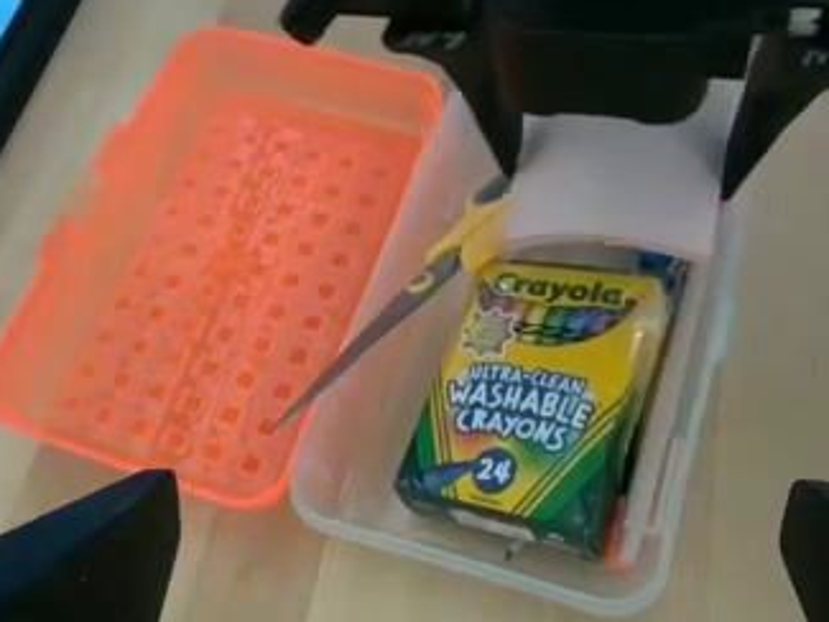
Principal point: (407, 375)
Question: From the gripper's fingertips, what is the position of the orange perforated lid, in mm? Axes: x right, y down, z forward.
Answer: (-94, -76, 272)

